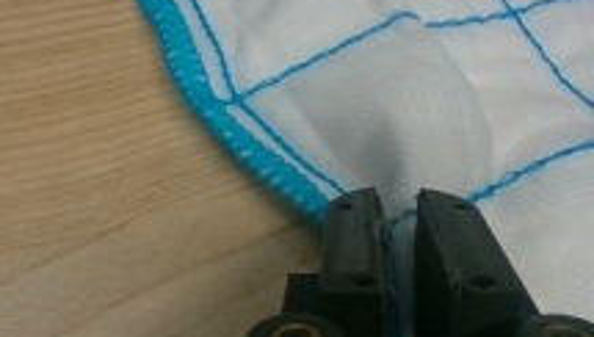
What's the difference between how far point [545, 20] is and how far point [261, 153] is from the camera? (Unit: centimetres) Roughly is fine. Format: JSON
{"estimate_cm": 3}
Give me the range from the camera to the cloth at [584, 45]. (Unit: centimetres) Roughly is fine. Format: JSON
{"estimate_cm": 15}
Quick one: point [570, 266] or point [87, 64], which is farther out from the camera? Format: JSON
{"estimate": "point [87, 64]"}
